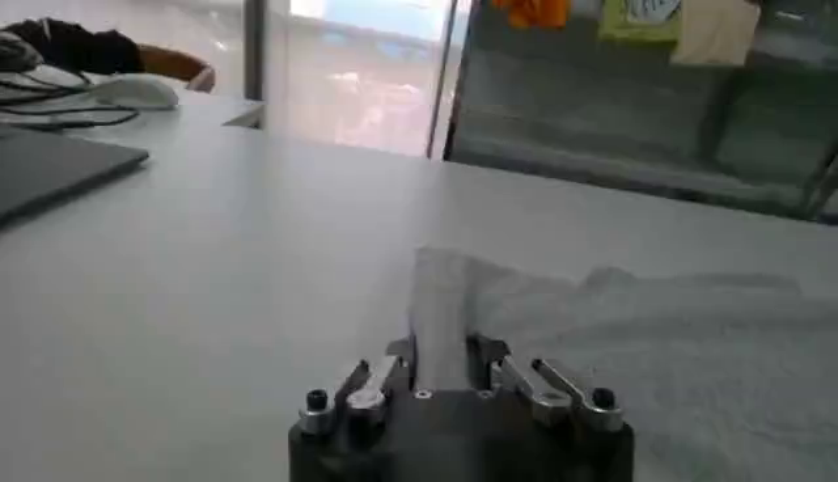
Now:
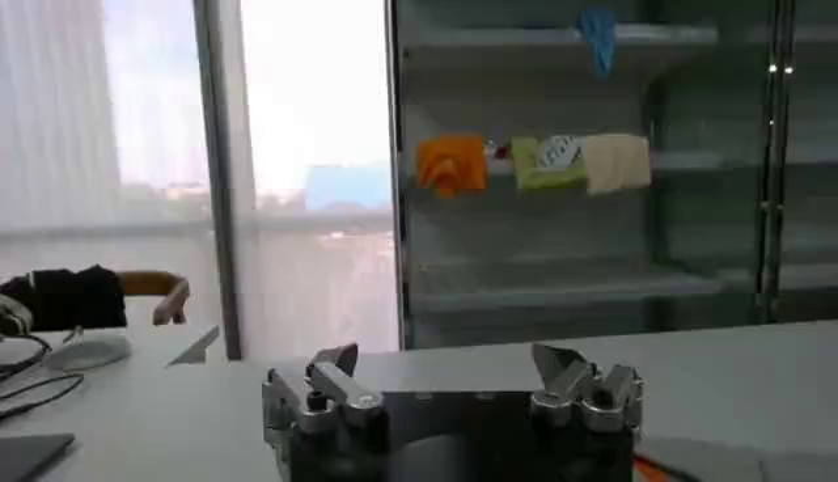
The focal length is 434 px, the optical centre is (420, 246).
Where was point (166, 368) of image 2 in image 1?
[222, 127]
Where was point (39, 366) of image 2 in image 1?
[86, 96]
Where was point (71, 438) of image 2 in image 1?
[144, 155]
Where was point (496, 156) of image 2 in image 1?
out of view
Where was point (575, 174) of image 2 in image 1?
[665, 35]
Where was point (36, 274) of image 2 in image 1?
[51, 25]
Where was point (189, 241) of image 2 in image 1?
[215, 26]
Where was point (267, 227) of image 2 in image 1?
[298, 29]
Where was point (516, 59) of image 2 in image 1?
out of view
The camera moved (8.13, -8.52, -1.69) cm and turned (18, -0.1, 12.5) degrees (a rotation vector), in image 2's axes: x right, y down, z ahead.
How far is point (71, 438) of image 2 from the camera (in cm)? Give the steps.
In image 1: (144, 155)
Lens distortion: small
With the camera's turn undone = (144, 155) rotated by (-18, 0.1, -12.5) degrees = (145, 354)
Disparity in y = 354 − 438 = -84 px
Pixels from centre = 354 − 246 = 108 px
Depth = (focal length × move down − pixels from centre × move ahead) / disparity = (434 × (-8.52) − 108 × (-1.69)) / (-84) = (-3697.68 − (-182.52)) / (-84) = -3515.16 / (-84) = 41.8 cm
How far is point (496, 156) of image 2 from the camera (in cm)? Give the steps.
In image 1: out of view, so can't triangulate
Depth by eye ≈ 120.6 cm
